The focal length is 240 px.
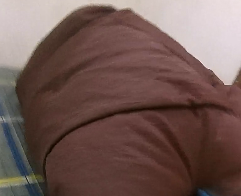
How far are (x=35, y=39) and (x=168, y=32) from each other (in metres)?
0.345

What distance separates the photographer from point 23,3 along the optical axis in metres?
0.392

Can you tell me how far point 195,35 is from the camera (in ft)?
2.184

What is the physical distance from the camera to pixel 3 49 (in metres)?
0.410

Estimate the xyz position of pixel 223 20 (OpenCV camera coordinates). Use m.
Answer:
(0.330, -0.268, 0.696)

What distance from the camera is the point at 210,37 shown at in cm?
70.3

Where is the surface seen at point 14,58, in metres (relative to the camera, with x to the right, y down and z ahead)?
(-0.210, -0.085, 0.430)

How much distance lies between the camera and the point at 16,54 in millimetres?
429

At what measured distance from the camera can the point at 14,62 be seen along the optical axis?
434mm

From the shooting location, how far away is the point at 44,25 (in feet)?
1.428

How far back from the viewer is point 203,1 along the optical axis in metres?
0.619

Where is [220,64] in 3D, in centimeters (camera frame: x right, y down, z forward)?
(35.9, -13.1, 79.6)

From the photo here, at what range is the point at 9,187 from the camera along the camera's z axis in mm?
189
